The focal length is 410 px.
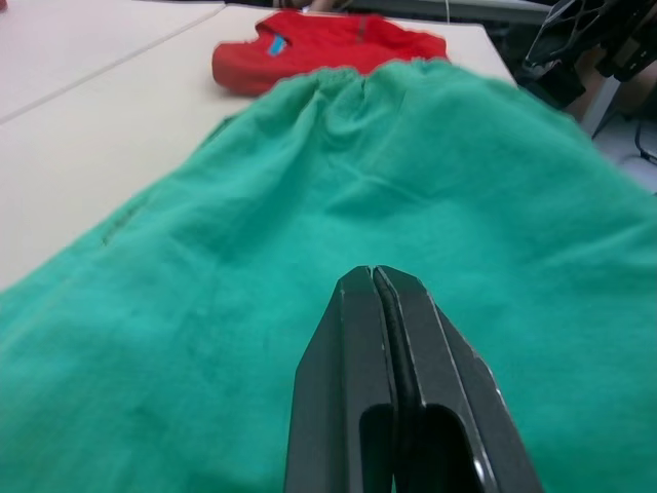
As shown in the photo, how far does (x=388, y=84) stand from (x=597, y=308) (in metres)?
0.119

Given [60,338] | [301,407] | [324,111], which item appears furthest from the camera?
[324,111]

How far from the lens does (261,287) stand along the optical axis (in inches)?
4.47

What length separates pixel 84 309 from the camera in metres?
0.091

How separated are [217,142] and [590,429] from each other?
0.146 m

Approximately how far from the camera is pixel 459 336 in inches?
2.70

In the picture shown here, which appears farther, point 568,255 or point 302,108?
point 302,108

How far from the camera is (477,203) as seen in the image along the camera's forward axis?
125 mm

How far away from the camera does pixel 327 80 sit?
0.650ft

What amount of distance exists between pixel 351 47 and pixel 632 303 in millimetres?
373

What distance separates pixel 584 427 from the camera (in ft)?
0.263

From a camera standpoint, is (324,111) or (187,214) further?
(324,111)

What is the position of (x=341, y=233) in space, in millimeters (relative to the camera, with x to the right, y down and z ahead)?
(5, -4, 133)

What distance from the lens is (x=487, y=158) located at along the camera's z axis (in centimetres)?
13.0

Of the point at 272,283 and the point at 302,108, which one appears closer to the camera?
the point at 272,283

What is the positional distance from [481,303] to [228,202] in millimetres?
78

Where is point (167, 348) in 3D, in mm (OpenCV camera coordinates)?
(-36, 23, 92)

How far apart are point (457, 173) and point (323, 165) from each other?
0.051 metres

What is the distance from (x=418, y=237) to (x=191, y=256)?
67 millimetres

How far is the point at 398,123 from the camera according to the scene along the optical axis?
0.148 m

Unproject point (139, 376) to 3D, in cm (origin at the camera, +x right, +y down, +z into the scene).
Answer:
(-3.9, 2.8, 8.5)

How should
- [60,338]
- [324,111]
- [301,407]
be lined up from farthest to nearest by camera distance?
[324,111] → [60,338] → [301,407]

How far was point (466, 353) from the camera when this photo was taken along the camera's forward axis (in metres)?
0.066
